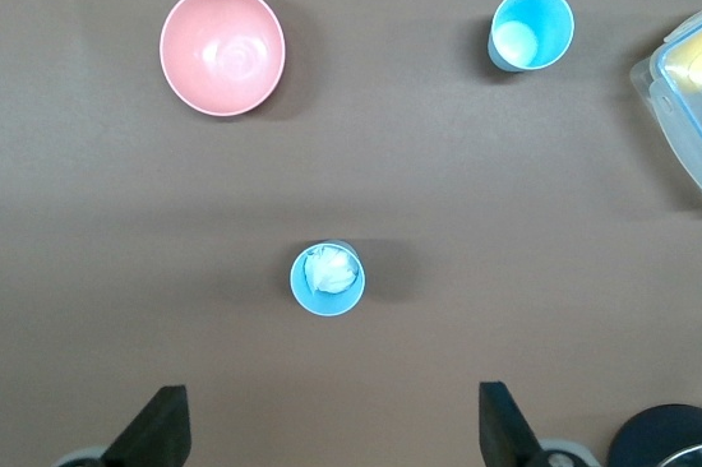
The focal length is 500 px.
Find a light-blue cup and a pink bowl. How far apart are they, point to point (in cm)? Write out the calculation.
Light-blue cup: pixel (534, 22), depth ≈ 52.3 cm
Pink bowl: pixel (221, 35), depth ≈ 55.0 cm
Difference across the image ≈ 34.1 cm
Depth difference = 55.0 − 52.3 = 2.7 cm
Total distance = √(difference across the image² + depth difference²) = √(34.1² + 2.7²) = 34.2 cm
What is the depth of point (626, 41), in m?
0.537
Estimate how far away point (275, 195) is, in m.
0.582
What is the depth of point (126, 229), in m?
0.598
